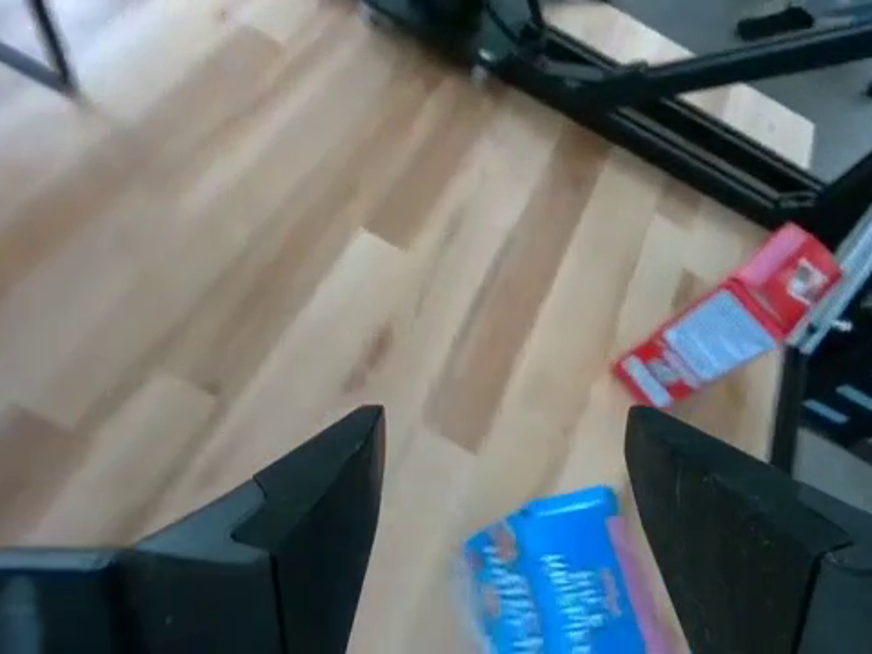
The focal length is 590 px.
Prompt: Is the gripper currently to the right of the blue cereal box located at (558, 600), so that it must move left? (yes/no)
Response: no

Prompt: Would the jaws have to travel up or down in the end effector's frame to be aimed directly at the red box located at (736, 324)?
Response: For pointing at the red box located at (736, 324), the required vertical shift in the tool frame is down.

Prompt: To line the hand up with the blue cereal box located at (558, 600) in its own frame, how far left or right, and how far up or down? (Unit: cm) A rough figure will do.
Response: It's 2 centimeters right and 10 centimeters down in the gripper's frame.

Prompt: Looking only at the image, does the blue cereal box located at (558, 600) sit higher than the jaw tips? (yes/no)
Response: No.

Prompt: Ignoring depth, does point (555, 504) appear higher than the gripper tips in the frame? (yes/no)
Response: No.

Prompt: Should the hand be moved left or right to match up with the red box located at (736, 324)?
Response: Right!

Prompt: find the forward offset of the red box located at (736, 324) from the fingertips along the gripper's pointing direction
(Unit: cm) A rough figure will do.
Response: Still 19 centimeters.

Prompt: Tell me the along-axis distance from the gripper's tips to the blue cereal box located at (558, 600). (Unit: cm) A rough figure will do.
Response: Around 6 centimeters forward.

